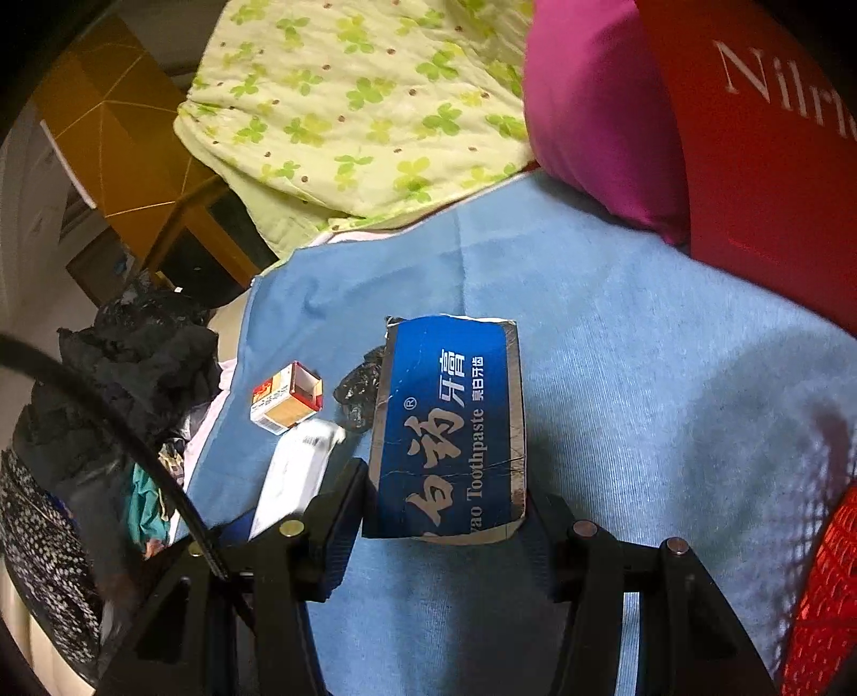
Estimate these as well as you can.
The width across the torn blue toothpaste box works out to 5.5 cm.
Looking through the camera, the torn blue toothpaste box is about 11.3 cm away.
